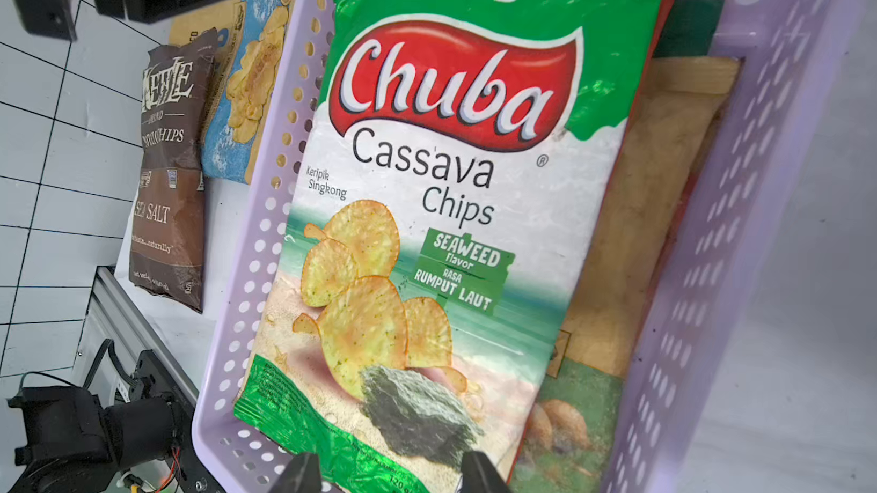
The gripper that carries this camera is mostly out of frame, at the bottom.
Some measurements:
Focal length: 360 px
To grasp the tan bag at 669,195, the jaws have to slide right.
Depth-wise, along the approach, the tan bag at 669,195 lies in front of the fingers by 4.0 inches.
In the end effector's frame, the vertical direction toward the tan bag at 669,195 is up.
